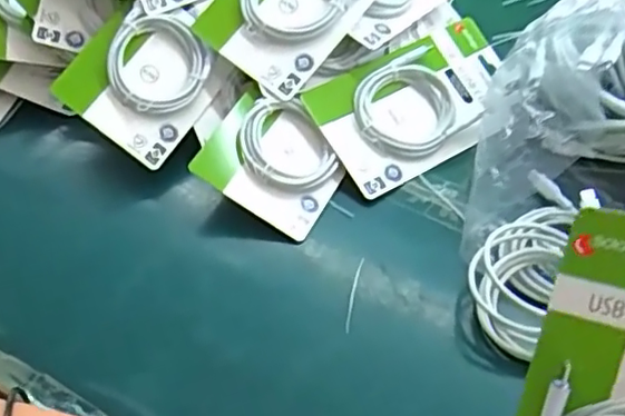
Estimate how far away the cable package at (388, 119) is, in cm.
52.8
